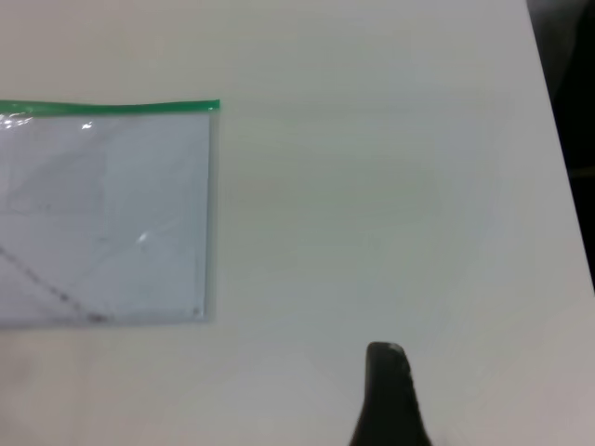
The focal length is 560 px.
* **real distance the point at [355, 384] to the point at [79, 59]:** 45.5 cm
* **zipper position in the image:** [112, 106]
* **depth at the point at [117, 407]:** 49.0 cm
